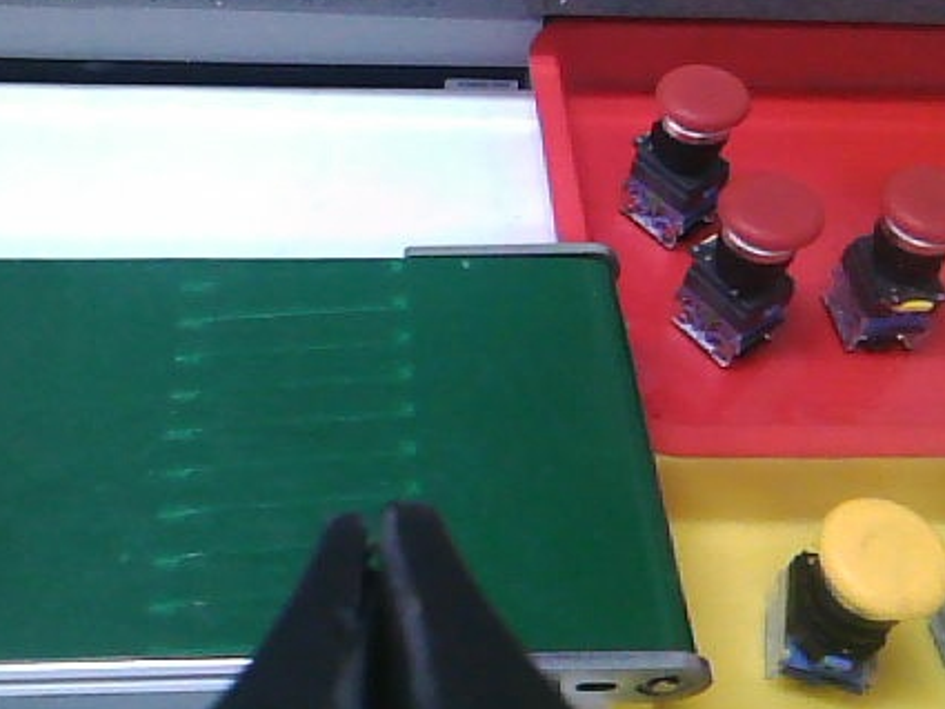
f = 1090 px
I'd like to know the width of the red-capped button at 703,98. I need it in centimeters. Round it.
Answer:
4 cm.
